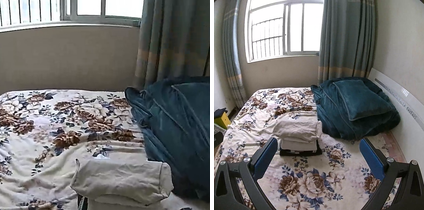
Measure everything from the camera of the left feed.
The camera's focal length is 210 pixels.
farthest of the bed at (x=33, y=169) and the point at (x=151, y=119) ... the point at (x=151, y=119)
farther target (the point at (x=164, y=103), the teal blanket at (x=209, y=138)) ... the point at (x=164, y=103)
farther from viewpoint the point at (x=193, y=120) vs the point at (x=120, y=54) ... the point at (x=120, y=54)
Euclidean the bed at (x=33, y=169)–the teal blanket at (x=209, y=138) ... 0.697 meters
